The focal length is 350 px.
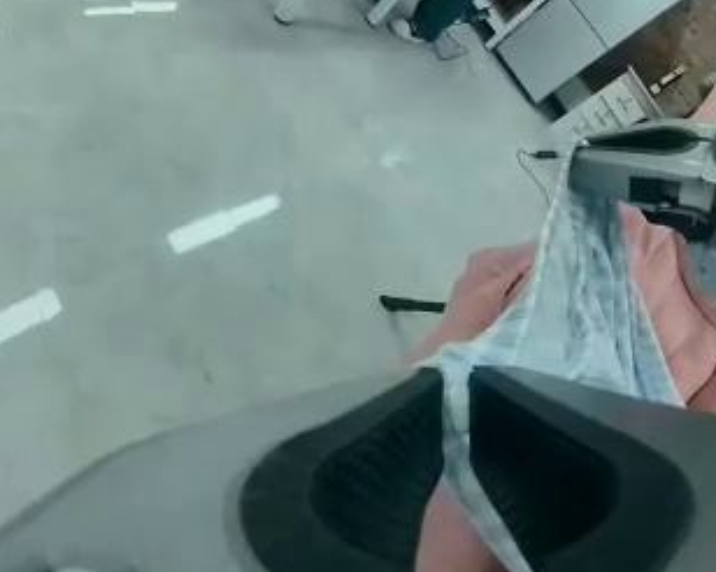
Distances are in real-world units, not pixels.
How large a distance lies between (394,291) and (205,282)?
44.2 cm

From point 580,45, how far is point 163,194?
236.7 cm

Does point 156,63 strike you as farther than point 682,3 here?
No

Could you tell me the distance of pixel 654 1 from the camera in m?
1.101

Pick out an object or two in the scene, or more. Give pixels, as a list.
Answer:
- light checked garment [593, 301]

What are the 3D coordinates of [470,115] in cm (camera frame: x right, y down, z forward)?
(51.0, -79.5, 144.1)

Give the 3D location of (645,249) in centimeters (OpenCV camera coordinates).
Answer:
(44.4, -3.5, 43.3)

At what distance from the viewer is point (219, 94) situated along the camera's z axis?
790mm

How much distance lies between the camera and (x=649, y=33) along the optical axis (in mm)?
1523

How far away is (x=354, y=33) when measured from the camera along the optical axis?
1147 mm

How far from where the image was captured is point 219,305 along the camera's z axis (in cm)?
68.6

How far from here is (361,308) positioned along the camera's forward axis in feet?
2.773

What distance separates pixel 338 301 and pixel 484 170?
0.924 meters

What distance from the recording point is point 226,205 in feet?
2.430

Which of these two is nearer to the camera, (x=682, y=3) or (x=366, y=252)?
(x=366, y=252)

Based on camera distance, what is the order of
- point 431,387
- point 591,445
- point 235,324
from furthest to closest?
point 235,324 → point 431,387 → point 591,445

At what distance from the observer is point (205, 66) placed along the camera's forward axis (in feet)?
2.573

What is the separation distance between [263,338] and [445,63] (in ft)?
5.069
